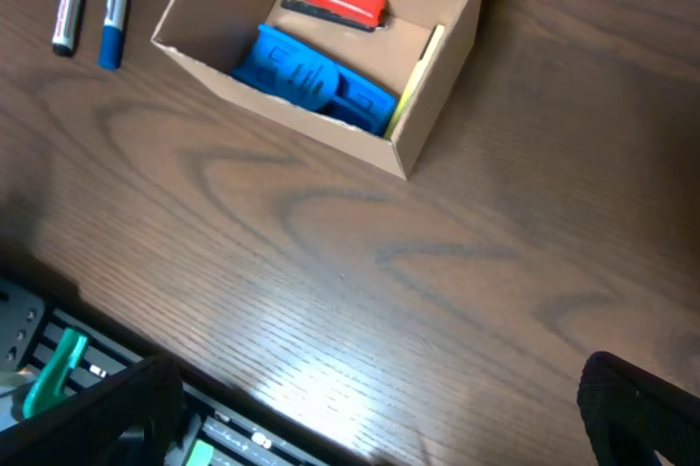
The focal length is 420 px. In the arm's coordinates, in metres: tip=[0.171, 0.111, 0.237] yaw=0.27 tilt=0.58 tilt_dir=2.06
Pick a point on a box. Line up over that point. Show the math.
Box: pixel (206, 27)
Spot straight below the gripper: (422, 316)
Offset right in the image: about -0.166 m
Offset up in the image: about 0.226 m
Image right, in the arm's axes = (cos(yaw), sin(yaw)) = (cos(0.27), sin(0.27)) = (0.964, 0.267)
Image up, in the arm's axes = (-sin(yaw), cos(yaw)) = (-0.267, 0.964)
Move = offset right * image right + offset up * image up = -0.166 * (0.964, 0.267) + 0.226 * (-0.267, 0.964) = (-0.220, 0.174) m
Goal = tip + move = (0.171, 0.111) + (-0.220, 0.174) = (-0.049, 0.285) m
Length of the move = sqrt((-0.220)^2 + 0.174^2) = 0.280 m
Lined up before moving (within 0.02 m)? 0.280 >= 0.02, so no
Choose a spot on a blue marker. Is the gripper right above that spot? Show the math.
Blue marker: pixel (112, 53)
Spot straight below the gripper: (422, 316)
Offset right in the image: about -0.290 m
Offset up in the image: about 0.241 m
Image right, in the arm's axes = (cos(yaw), sin(yaw)) = (cos(0.27), sin(0.27)) = (0.964, 0.267)
Image up, in the arm's axes = (-sin(yaw), cos(yaw)) = (-0.267, 0.964)
Move = offset right * image right + offset up * image up = -0.290 * (0.964, 0.267) + 0.241 * (-0.267, 0.964) = (-0.344, 0.155) m
Goal = tip + move = (0.171, 0.111) + (-0.344, 0.155) = (-0.173, 0.266) m
Length of the move = sqrt((-0.344)^2 + 0.155^2) = 0.377 m
Lined up (within 0.02 m)? 0.377 >= 0.02, so no
